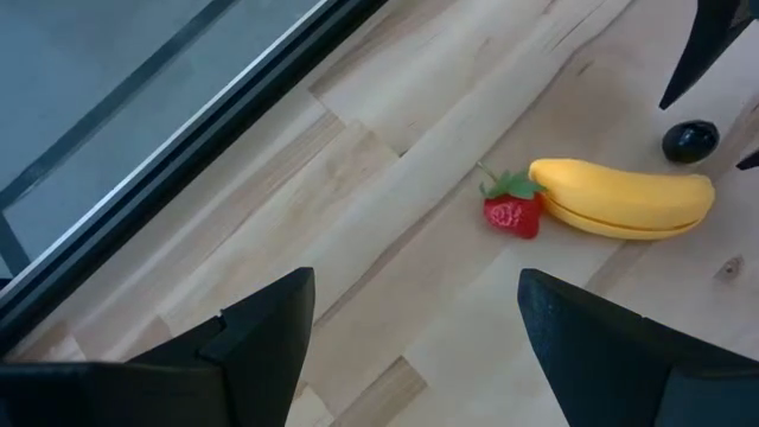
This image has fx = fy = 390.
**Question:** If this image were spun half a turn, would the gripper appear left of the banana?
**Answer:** No

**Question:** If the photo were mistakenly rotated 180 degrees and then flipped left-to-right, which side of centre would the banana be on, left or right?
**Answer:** Right

